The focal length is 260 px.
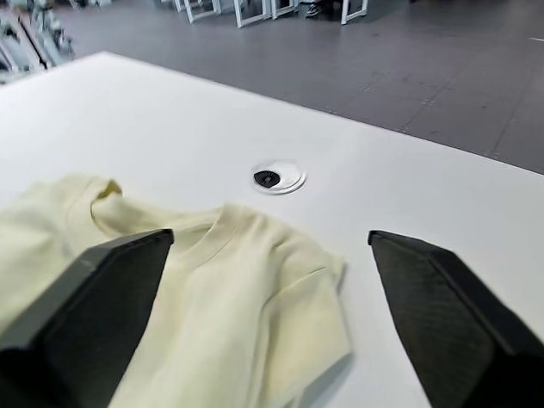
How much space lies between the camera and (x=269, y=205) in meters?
0.238

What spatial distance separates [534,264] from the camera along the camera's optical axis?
178 millimetres

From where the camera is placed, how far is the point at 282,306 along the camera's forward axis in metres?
0.167

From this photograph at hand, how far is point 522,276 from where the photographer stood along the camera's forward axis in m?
0.172

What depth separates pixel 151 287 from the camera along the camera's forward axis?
0.269 feet

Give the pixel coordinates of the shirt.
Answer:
[238,282]

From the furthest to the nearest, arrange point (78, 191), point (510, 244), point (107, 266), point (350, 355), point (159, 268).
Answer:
point (78, 191)
point (510, 244)
point (350, 355)
point (159, 268)
point (107, 266)

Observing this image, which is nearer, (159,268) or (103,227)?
(159,268)

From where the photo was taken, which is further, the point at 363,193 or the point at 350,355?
the point at 363,193

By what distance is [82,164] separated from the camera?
1.017 feet

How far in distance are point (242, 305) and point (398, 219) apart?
0.475 feet

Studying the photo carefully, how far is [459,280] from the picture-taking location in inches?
2.38

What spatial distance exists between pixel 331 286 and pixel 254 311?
0.055 meters

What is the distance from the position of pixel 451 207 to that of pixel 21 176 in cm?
44.7

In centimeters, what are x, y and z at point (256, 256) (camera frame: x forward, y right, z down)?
(18.9, -1.2, 3.9)

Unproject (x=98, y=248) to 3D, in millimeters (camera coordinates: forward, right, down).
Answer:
(69, -46, 12)

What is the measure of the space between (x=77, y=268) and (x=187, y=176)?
0.229 m

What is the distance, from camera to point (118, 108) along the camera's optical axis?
1.391 feet
